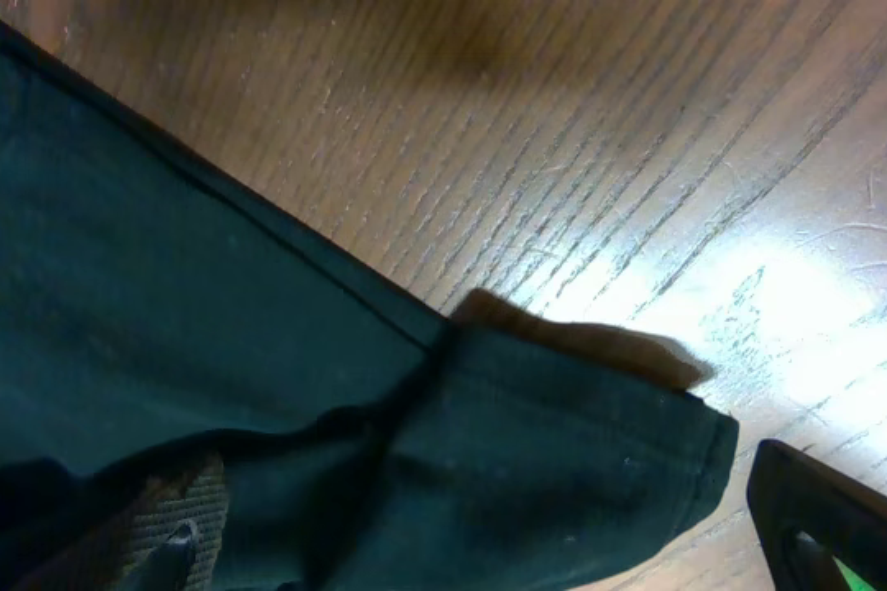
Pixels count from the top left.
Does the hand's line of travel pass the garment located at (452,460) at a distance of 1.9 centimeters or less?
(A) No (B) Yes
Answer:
A
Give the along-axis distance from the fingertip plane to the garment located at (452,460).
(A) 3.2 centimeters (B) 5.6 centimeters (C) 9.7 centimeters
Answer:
B
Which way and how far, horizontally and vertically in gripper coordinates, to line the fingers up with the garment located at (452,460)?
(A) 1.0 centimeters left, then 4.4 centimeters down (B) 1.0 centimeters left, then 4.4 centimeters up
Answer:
A
